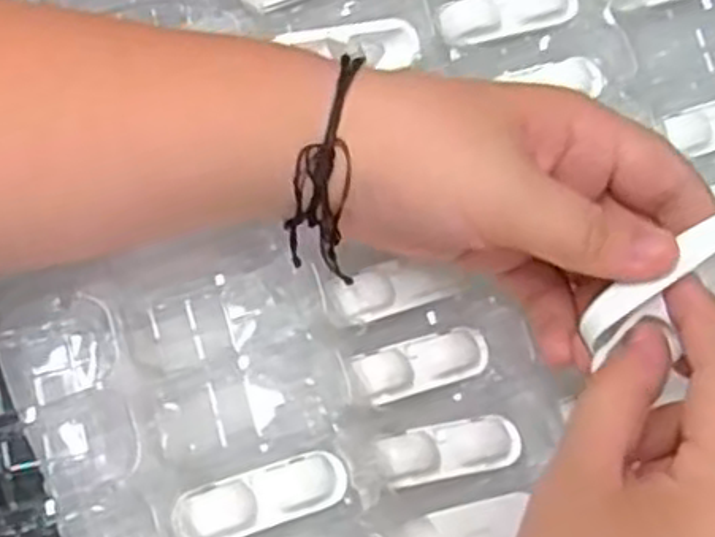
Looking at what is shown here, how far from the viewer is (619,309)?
0.303 meters

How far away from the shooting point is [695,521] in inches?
9.59

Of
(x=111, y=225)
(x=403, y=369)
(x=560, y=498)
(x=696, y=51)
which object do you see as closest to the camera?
(x=560, y=498)

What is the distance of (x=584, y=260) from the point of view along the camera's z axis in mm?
294

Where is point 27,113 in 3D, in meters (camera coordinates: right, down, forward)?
(-0.093, -0.044, 0.269)

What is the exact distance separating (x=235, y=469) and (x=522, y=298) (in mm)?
119

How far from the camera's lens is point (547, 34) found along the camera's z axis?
410 mm

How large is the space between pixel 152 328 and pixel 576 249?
15.8 centimetres

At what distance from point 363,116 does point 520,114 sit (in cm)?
4.8

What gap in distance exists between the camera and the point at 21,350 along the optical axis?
0.345m

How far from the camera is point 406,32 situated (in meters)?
0.395

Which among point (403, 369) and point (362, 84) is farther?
point (403, 369)

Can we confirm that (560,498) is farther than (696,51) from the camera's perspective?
No

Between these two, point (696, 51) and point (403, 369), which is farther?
point (696, 51)

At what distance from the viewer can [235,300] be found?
366 millimetres

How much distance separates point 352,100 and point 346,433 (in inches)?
5.02

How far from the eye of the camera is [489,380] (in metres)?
0.382

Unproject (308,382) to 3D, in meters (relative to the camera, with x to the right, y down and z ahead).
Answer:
(-0.018, 0.043, 0.363)

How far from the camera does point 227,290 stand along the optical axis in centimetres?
36.5

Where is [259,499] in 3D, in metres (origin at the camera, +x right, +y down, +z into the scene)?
(-0.035, 0.081, 0.341)

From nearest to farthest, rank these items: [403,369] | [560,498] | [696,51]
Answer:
[560,498]
[403,369]
[696,51]

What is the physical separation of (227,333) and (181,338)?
0.67 inches

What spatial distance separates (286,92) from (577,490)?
0.144 metres
